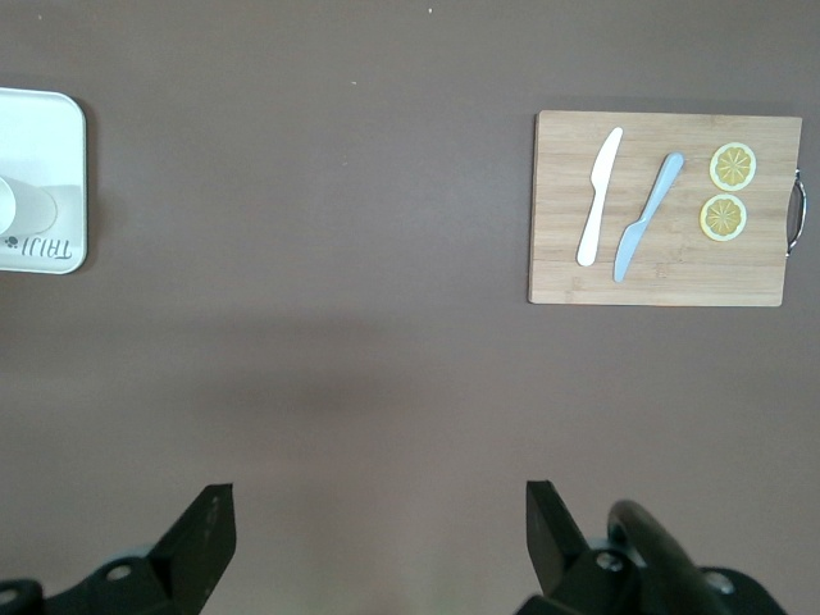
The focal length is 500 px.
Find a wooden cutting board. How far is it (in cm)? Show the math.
Position in the image: (682, 268)
Edges: (533, 206), (786, 213)
Size in the image = sqrt((786 - 533)**2 + (213 - 206)**2) = 253 px
Real size ~ 33.0 cm
Distance = focal length * real size / size in the image = 500 * 33.0 / 253 = 65.2 cm
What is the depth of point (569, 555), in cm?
11.3
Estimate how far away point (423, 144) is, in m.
0.619
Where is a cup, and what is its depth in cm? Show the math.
Position in the image: (27, 205)
Edges: (28, 185), (28, 233)
Size in the image = 233 - 185 = 48 px
Real size ~ 5.7 cm
Distance = focal length * real size / size in the image = 500 * 5.7 / 48 = 59.4 cm
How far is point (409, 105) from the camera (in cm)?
61.3
